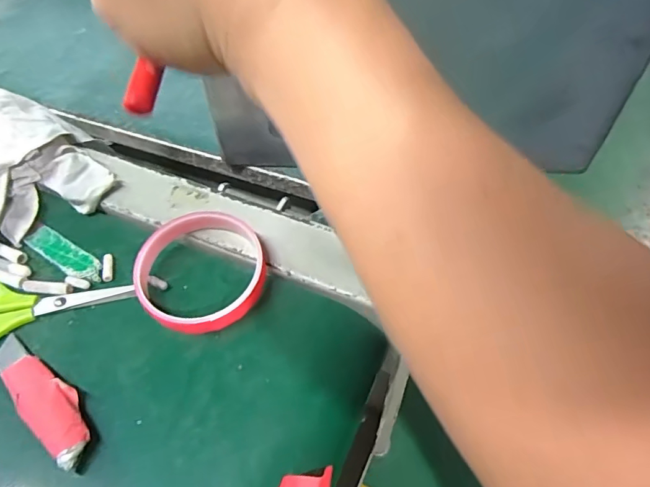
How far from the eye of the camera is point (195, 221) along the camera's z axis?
337 millimetres

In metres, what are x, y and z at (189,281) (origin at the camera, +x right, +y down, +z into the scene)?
(-0.094, 0.026, 0.327)

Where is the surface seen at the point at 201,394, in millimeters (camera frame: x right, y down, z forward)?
(-72, 88, 276)

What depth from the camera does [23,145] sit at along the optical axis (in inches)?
14.26

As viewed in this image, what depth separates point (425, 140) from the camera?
10.7 cm

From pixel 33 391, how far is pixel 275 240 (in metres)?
0.172

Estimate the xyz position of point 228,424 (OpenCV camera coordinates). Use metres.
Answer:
(-0.054, 0.102, 0.266)

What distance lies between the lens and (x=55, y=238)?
351mm

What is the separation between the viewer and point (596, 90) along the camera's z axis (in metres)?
0.328

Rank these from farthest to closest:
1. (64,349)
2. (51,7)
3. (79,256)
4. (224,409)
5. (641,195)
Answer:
1. (641,195)
2. (51,7)
3. (79,256)
4. (64,349)
5. (224,409)

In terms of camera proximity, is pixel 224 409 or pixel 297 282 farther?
pixel 297 282

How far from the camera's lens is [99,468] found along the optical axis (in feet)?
0.843

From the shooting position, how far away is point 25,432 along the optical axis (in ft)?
0.909

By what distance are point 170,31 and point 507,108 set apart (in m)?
0.268

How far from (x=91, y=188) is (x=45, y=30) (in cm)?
32.3

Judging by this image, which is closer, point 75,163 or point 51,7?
point 75,163

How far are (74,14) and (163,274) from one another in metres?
0.431

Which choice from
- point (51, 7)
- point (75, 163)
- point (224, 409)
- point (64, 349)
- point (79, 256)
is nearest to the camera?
point (224, 409)

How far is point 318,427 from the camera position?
27.2cm

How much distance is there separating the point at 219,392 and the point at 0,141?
0.260 meters

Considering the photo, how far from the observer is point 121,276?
0.332m

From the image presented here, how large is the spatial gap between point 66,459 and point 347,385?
157 millimetres

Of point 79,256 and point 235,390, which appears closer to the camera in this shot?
point 235,390
